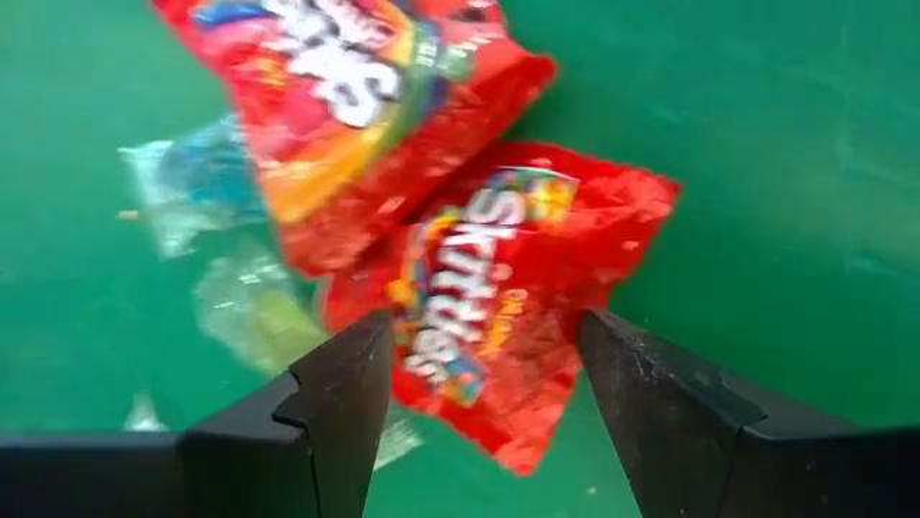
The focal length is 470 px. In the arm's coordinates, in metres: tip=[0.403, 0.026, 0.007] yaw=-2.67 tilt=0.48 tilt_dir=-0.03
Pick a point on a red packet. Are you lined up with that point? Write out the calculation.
Red packet: at (495, 294)
Spot straight below the gripper: (501, 335)
Offset right in the image ≈ 0.001 m
Offset up in the image ≈ 0.012 m
Image right, in the arm's axes = (cos(yaw), sin(yaw)) = (cos(-2.67), sin(-2.67)) = (-0.891, -0.454)
Image up, in the arm's axes = (-sin(yaw), cos(yaw)) = (0.454, -0.891)
Move = offset right * image right + offset up * image up = 0.001 * (-0.891, -0.454) + 0.012 * (0.454, -0.891) = (0.005, -0.011) m
Target = tip + move = (0.403, 0.026) + (0.005, -0.011) = (0.408, 0.015) m
Length of the move = sqrt(0.005^2 + (-0.011)^2) = 0.012 m
Lined up (within 0.02 m)? 0.012 < 0.02, so yes
